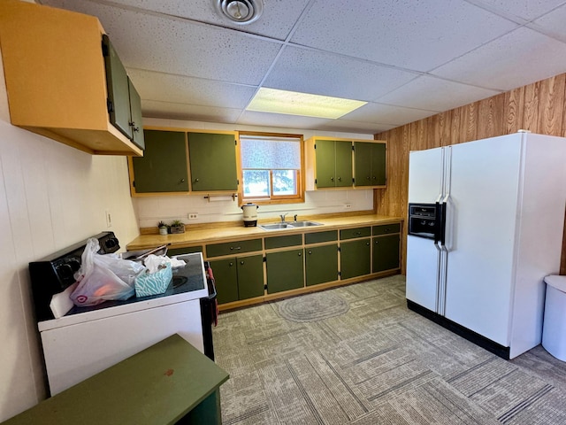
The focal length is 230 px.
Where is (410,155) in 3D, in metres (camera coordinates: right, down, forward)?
(1.40, -0.63, 2.52)

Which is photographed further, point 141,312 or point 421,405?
point 421,405

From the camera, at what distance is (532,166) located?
1729 mm

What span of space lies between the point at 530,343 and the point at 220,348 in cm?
264

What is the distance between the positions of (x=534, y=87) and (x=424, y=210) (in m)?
1.43

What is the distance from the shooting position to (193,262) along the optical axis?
1689 mm

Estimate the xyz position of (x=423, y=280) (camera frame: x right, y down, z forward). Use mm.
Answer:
(1502, 725, 2457)

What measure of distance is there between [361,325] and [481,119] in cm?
257

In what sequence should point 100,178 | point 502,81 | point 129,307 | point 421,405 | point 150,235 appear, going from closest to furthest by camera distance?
point 129,307, point 421,405, point 100,178, point 502,81, point 150,235

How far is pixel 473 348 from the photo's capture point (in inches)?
77.9

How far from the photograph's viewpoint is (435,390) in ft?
5.10

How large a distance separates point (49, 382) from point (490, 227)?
2.89 meters

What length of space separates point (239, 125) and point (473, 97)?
2717 millimetres

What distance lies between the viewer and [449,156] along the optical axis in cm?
213

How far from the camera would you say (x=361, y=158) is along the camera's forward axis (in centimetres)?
355

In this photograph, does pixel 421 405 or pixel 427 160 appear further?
pixel 427 160

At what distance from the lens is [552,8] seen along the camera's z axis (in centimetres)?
122

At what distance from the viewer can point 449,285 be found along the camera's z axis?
2.20 m

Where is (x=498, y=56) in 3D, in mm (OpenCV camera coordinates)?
(1546, -1121, 1646)

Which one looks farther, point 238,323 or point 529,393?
point 238,323

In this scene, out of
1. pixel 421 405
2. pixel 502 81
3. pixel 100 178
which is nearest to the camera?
pixel 421 405

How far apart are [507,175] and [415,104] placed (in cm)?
128

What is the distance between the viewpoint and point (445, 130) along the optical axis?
2.87 m
